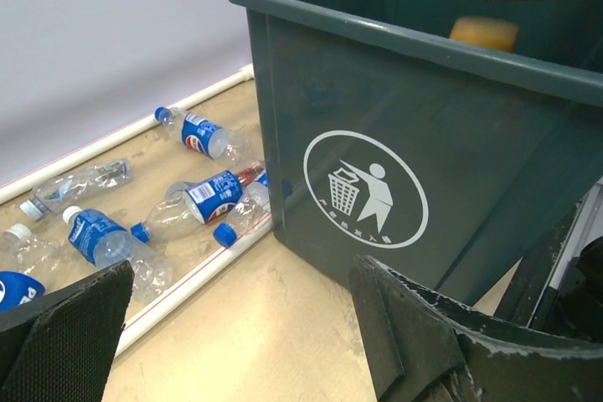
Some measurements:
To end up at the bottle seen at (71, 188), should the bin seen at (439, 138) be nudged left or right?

left

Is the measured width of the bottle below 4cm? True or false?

false

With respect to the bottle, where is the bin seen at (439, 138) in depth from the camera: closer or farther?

closer

